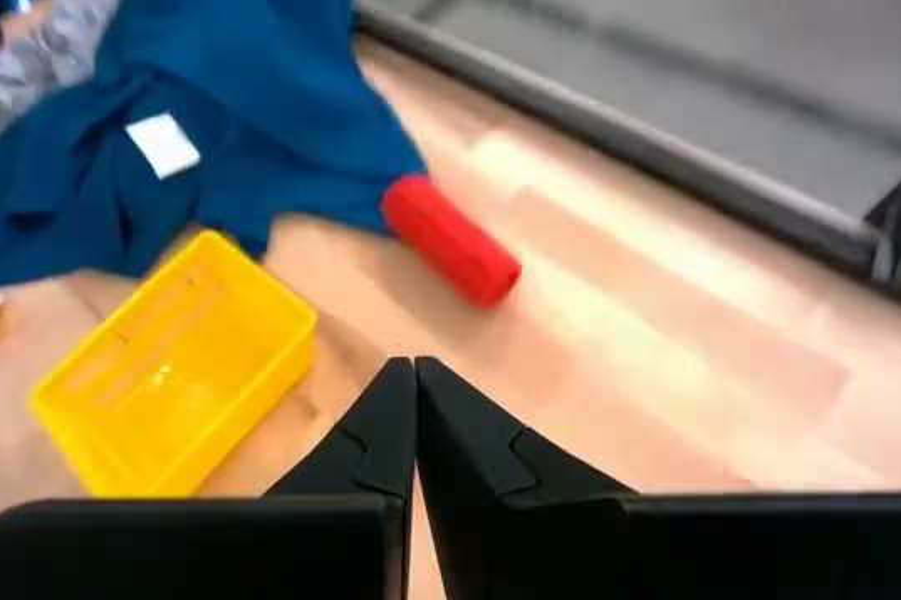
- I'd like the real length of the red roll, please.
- About 10.9cm.
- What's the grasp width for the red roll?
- About 3.8cm.
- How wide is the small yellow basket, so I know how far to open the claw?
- About 15.6cm.
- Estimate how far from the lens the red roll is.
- About 36.3cm.
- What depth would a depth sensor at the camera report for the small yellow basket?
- About 38.7cm.
